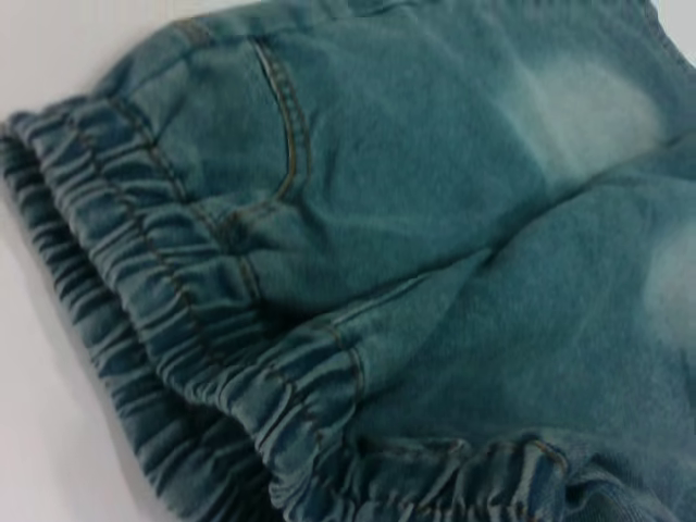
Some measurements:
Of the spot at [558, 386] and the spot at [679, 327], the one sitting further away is the spot at [679, 327].
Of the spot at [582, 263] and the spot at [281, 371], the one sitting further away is the spot at [582, 263].
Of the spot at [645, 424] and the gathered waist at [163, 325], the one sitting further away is the spot at [645, 424].
